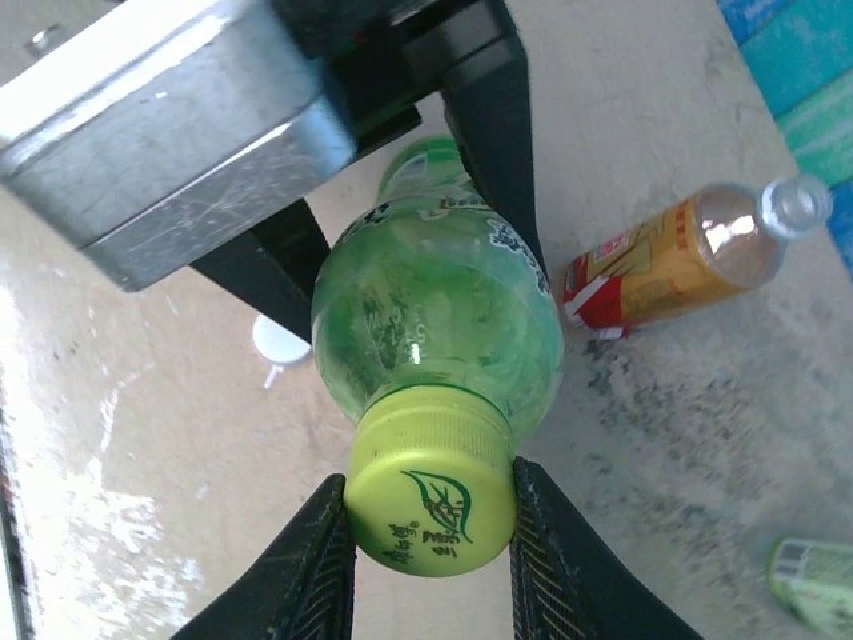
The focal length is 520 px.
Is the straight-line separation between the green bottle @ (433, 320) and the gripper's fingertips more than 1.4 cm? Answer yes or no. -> Yes
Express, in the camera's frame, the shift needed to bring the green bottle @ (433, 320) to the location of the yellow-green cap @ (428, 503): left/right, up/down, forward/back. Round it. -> Left 0 cm, down 3 cm and back 2 cm
